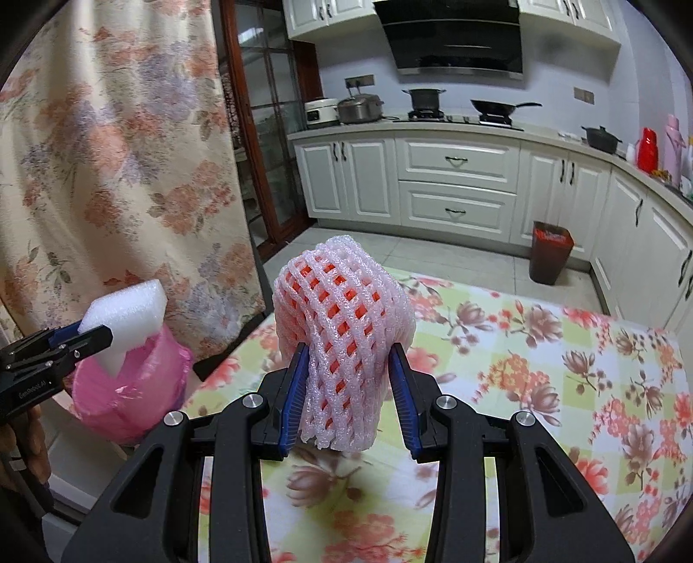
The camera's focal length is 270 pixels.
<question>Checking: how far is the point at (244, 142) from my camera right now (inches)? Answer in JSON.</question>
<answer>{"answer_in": 62.3}</answer>
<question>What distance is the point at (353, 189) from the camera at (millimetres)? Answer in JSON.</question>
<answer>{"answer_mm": 1758}</answer>
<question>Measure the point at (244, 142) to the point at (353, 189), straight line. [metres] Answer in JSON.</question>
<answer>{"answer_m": 0.856}</answer>
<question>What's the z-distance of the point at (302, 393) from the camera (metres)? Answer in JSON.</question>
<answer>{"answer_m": 0.104}</answer>
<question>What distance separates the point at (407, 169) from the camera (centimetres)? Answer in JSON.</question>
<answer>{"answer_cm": 149.1}</answer>
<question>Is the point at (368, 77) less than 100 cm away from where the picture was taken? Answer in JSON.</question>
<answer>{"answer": false}</answer>
